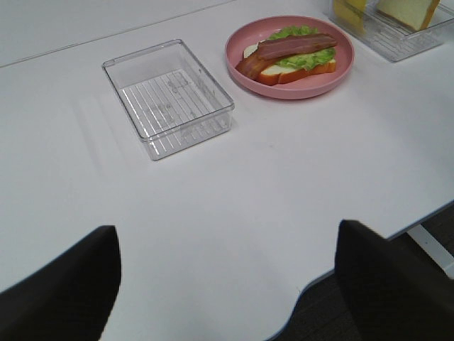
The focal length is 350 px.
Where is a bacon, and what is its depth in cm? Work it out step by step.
Pixel: (291, 45)
Edge pixels: (256, 51), (334, 38)
Size in the image = √((334 - 256)² + (51 - 38)²) = 79 px
True size ≈ 13.3 cm
Distance = focal length × true size / size in the image = 350 × 13.3 / 79 = 58.9 cm
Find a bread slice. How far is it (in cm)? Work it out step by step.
Pixel: (274, 74)
Edge pixels: (257, 77), (336, 65)
Size in the image = √((336 - 257)² + (77 - 65)²) = 80 px
True size ≈ 12.9 cm
Distance = focal length × true size / size in the image = 350 × 12.9 / 80 = 56.4 cm
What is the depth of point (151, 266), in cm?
37.4
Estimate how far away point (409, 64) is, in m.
0.587
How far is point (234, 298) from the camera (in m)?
0.348
